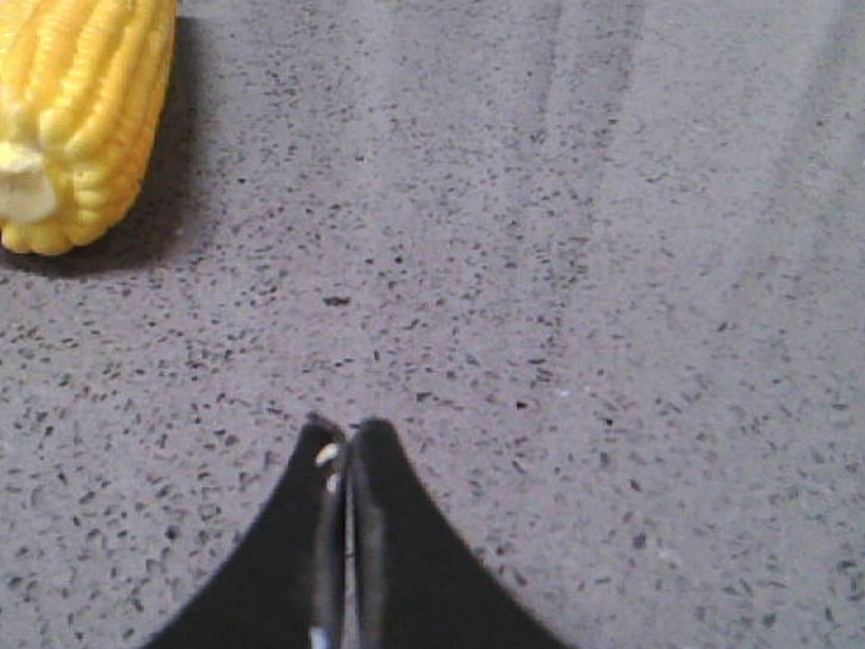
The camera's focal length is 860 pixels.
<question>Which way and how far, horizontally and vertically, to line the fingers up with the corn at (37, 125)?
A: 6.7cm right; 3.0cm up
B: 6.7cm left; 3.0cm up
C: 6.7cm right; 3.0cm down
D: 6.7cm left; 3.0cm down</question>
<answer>B: 6.7cm left; 3.0cm up</answer>
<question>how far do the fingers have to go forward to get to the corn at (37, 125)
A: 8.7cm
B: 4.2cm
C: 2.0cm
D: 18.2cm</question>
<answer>A: 8.7cm</answer>
